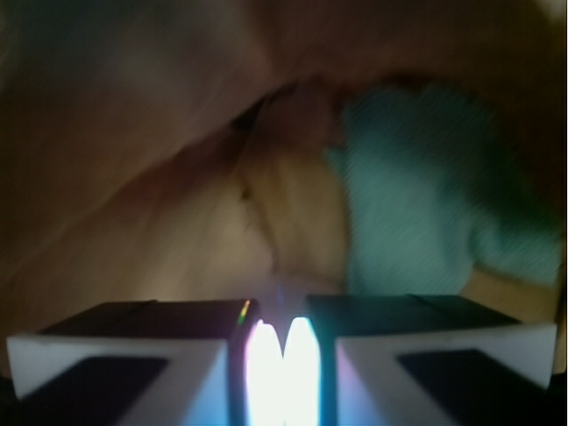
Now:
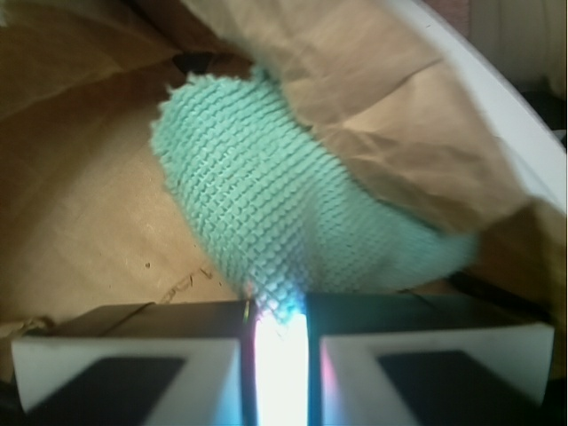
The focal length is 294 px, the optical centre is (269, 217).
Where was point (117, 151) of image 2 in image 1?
[184, 243]
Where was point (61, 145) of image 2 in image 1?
[112, 258]
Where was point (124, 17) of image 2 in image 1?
moved
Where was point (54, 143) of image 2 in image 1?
[102, 259]
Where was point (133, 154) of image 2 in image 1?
[205, 241]
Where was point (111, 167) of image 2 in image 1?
[182, 265]
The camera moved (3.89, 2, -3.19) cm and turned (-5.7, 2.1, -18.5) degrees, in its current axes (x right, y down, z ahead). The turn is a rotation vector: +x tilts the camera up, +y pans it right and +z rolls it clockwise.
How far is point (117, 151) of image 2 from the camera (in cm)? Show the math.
Same point in image 1: (184, 243)
Lens distortion: small
Corrected for the turn = (184, 243) rotated by (5.7, -2.1, 18.5) degrees = (173, 184)
Parallax in x = 173 - 117 = 56 px
Pixels from centre = 173 - 269 = -96 px
Depth = (focal length * move right - pixels from centre * move ahead) / parallax = (294 * 3.89 - (-96) * (-3.19)) / 56 = (1143.66 - 306.24) / 56 = 837.42 / 56 = 15.0 cm
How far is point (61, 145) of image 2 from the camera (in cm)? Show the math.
Same point in image 1: (112, 258)
Lens distortion: too large to triangulate
Depth by eye ~ 13.6 cm
